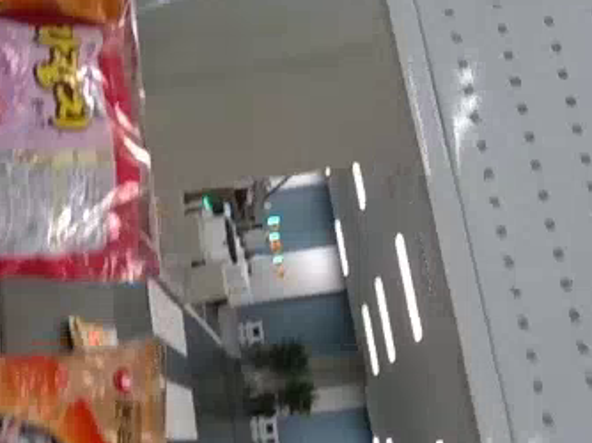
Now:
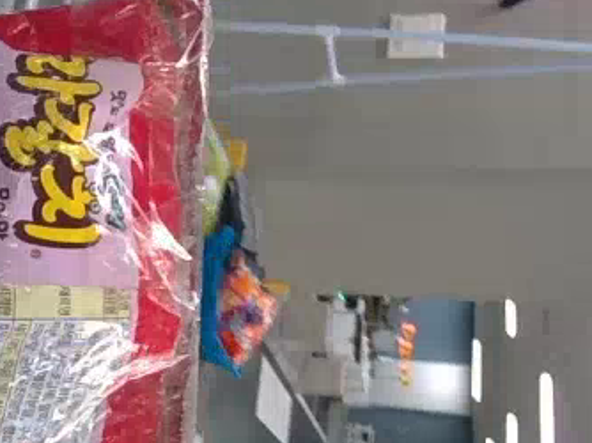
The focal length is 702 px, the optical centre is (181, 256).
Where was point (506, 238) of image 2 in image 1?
[329, 111]
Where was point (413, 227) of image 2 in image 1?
[253, 117]
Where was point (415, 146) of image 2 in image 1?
[240, 45]
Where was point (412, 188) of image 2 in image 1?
[244, 83]
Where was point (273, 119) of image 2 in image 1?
hidden
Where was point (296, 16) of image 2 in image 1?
out of view
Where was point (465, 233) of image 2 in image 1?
[296, 113]
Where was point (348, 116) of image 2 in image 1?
[178, 29]
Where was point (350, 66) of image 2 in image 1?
out of view
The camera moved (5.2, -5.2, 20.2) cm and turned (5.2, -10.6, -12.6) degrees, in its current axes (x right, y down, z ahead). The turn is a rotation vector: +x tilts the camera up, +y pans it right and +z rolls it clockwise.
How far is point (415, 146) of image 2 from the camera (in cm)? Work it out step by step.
Same point in image 1: (240, 45)
Lens distortion: small
Corrected for the turn = (240, 45) rotated by (-5.2, 10.6, 12.6) degrees = (410, 138)
Shift in y = 138 - 146 = -8 px, too small to triangulate
Depth by eye ≈ 149.5 cm
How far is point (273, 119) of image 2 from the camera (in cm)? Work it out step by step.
Same point in image 1: hidden, so can't triangulate
Depth by eye ≈ 161.1 cm
